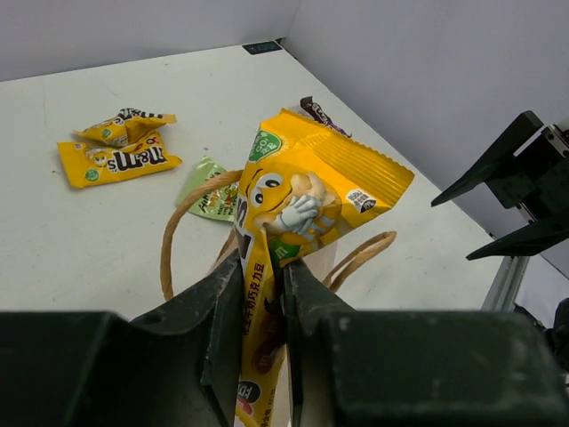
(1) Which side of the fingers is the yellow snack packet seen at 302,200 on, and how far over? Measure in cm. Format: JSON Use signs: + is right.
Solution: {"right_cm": 1.4}
